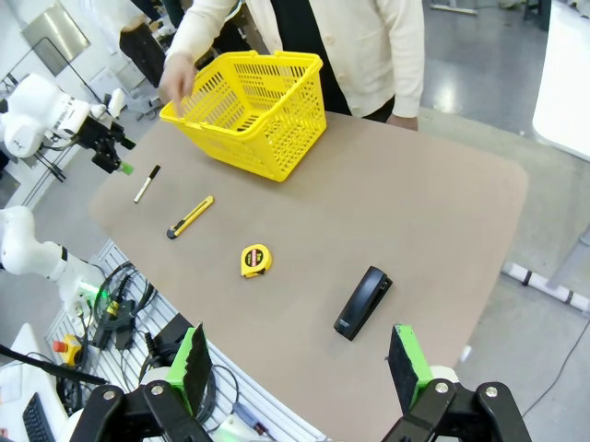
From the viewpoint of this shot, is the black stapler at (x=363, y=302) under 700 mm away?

Yes.

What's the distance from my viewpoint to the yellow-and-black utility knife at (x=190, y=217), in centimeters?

Approximately 77.5 cm.

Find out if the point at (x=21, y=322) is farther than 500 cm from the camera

No.

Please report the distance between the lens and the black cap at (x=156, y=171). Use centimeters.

Approximately 95.0 cm.

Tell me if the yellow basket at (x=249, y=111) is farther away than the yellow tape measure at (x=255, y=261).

Yes.

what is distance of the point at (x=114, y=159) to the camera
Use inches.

Approximately 25.5 in.

